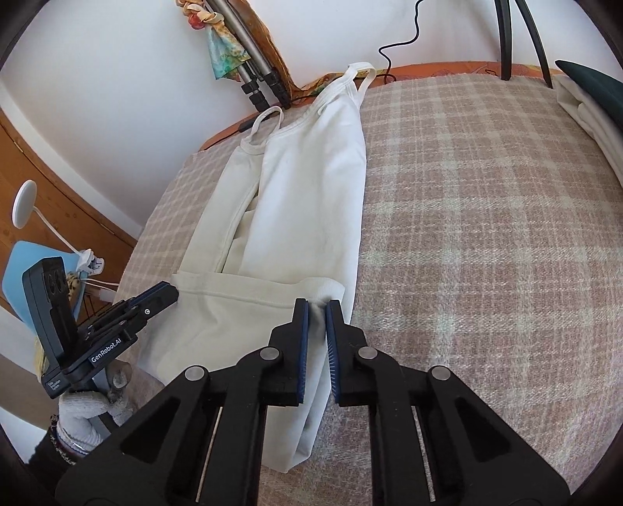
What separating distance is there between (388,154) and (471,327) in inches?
5.84

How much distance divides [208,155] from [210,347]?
0.395 metres

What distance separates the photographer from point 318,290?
4.93 inches

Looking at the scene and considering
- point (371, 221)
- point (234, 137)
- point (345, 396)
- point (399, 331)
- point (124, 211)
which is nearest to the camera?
point (345, 396)

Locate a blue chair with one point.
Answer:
(19, 265)

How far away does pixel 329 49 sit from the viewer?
0.292 meters

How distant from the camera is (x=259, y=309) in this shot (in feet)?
0.482

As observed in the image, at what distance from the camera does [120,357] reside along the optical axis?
226 millimetres

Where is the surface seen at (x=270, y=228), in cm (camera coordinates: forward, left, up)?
(18.0, 3.3, 1.3)

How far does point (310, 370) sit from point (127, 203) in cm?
147.0

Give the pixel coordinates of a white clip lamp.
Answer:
(27,206)

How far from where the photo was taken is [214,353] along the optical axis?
146 millimetres

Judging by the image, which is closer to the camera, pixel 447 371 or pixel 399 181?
pixel 447 371

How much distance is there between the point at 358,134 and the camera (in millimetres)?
184

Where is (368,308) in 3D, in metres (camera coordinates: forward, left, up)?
(0.126, -0.030, -0.034)

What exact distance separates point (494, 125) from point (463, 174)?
77 millimetres

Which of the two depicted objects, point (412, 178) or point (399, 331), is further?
point (412, 178)

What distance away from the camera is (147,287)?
269 mm

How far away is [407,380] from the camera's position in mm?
68
